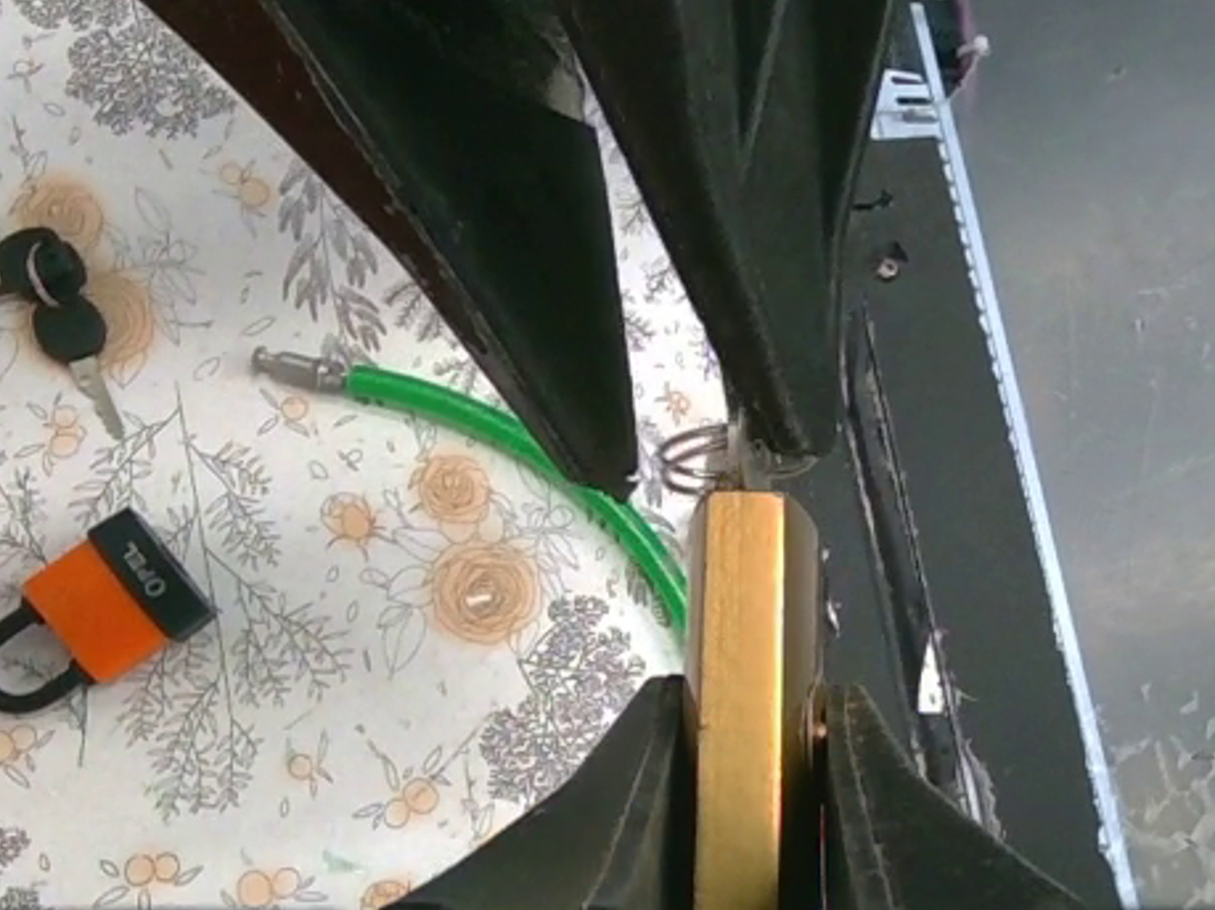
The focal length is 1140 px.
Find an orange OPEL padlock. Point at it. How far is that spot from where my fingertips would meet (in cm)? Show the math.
Where the fingertips would meet: at (756, 700), depth ~ 14.9 cm
Orange OPEL padlock: at (117, 599), depth ~ 37.0 cm
Ahead = object depth - fingertip depth = 37.0 - 14.9 = 22.1 cm
Right of the fingertips ~ -21.2 cm
Down from the fingertips ~ -0.5 cm
Straight-line distance = sqrt(ahead**2 + right**2 + down**2) = sqrt(22.1**2 + (-21.2)**2 + (-0.5)**2) = 30.6 cm
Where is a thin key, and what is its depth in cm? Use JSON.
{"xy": [70, 326], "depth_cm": 40.1}
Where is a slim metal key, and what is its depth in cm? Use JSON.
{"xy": [30, 268], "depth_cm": 38.8}
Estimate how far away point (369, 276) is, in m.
0.443
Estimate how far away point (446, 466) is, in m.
0.434
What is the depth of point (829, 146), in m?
0.148
